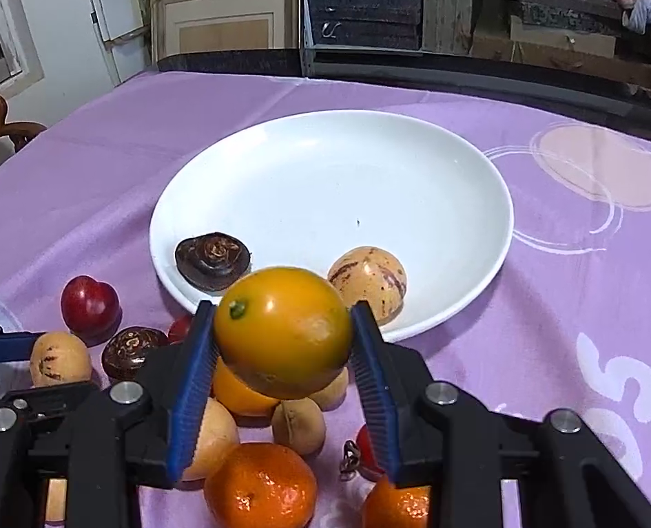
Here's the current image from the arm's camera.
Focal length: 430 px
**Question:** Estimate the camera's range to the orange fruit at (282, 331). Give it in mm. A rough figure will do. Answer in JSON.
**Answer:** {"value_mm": 106}

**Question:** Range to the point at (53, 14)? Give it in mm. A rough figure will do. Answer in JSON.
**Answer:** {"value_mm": 1055}

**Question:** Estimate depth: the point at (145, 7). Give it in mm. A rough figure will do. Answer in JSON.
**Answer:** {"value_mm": 1368}

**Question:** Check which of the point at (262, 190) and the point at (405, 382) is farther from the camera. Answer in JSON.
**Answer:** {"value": "point at (262, 190)"}

